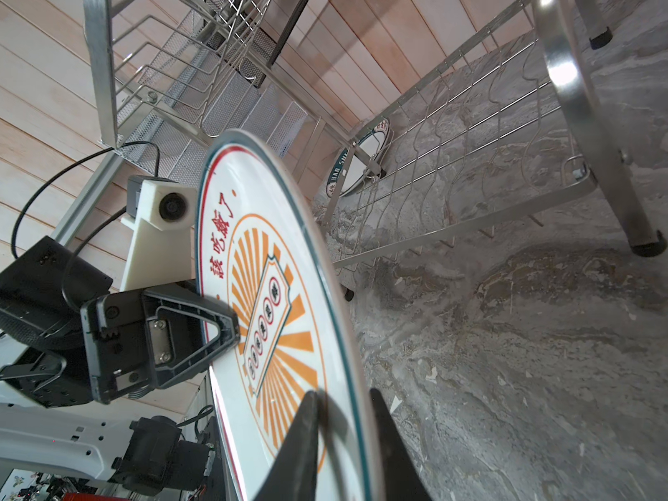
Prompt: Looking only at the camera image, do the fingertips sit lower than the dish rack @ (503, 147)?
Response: Yes.

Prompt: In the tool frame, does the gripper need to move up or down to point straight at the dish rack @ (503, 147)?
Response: Move the gripper up.

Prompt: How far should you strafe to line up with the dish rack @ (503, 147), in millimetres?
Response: Best guess: 184 mm to the right.

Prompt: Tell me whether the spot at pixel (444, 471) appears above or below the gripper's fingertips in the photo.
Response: In the photo, the spot at pixel (444, 471) is below the gripper's fingertips.

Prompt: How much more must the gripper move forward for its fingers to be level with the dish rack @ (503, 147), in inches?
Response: It's 11.1 in.

